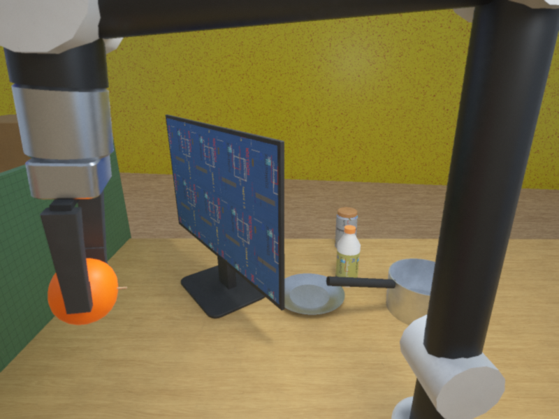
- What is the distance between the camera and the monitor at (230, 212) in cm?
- Estimated at 79.8 centimeters.
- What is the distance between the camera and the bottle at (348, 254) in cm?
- Estimated at 92.5 centimeters.
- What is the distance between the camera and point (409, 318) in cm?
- Estimated at 80.8 centimeters.
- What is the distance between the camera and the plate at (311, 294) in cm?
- Estimated at 92.6 centimeters.
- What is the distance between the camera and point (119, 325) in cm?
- Estimated at 82.1 centimeters.
